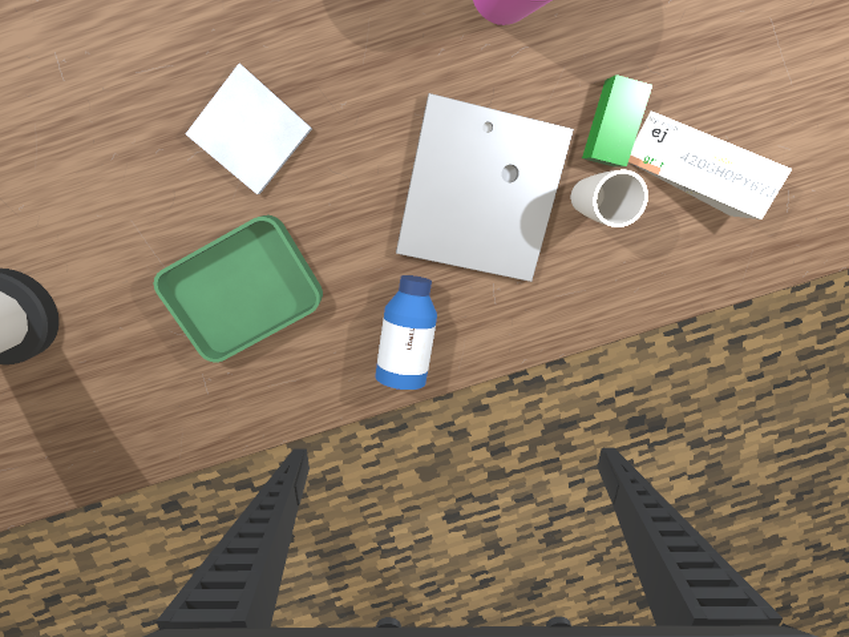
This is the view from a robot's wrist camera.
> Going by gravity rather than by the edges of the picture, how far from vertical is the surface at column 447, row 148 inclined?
90 deg
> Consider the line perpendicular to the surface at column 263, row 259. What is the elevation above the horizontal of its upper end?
90 deg
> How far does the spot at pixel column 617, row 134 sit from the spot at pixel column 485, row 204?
5 in
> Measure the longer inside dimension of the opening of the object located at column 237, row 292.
5 in
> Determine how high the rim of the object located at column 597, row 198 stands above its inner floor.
3 in
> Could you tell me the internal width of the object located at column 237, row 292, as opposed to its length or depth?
4 in
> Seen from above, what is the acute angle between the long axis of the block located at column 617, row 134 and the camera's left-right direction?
77 deg
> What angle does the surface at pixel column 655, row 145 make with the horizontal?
19 deg
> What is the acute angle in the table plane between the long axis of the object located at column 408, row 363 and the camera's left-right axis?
81 deg
